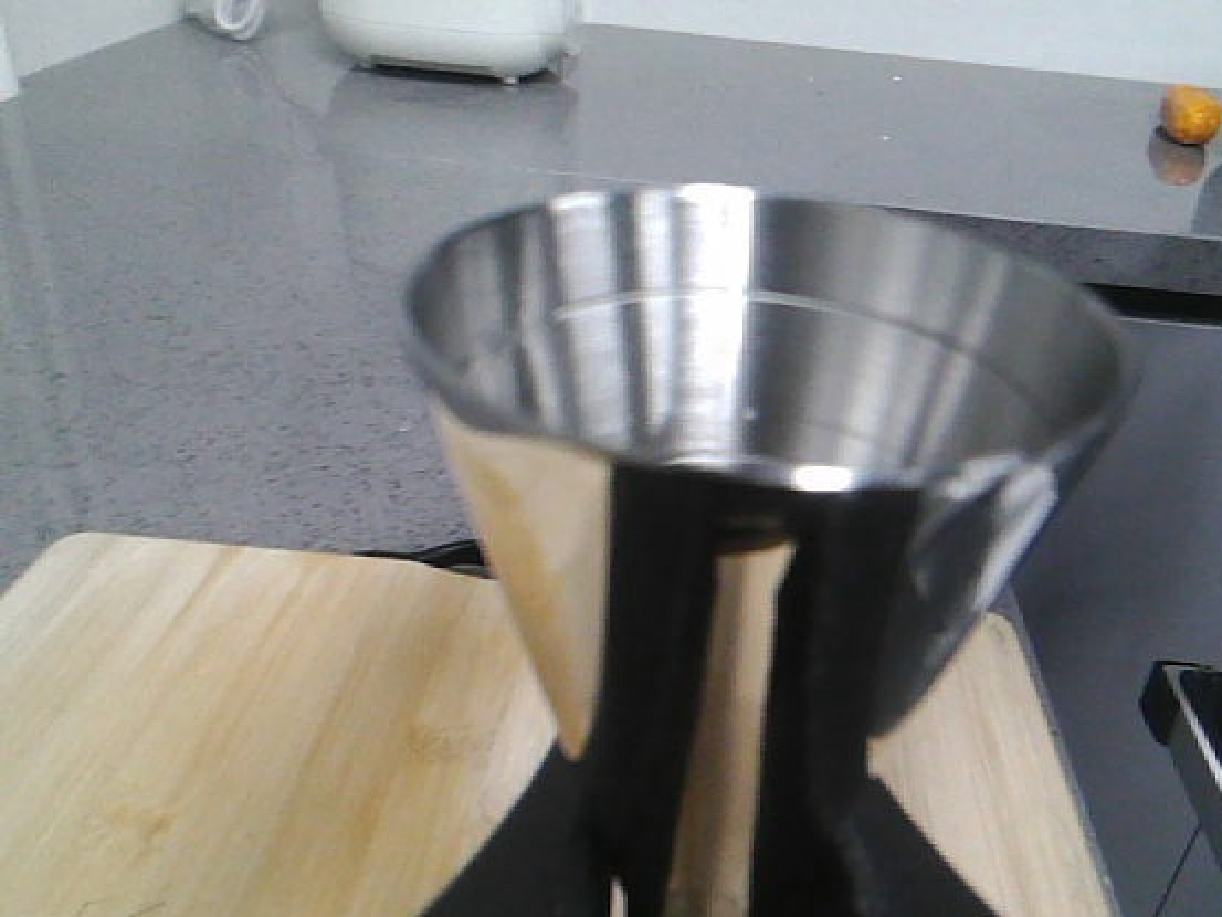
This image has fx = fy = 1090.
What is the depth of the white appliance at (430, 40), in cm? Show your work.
Real span ≈ 19.1 cm
Edge pixels: (334, 40), (566, 40)
Span in the image = 566 − 334 = 232 px
Distance = focal length × real span / span in the image = 1090 × 19.1 / 232 = 89.7 cm
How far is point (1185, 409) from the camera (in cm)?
81.4
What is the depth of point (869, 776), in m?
0.09
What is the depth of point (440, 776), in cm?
25.3
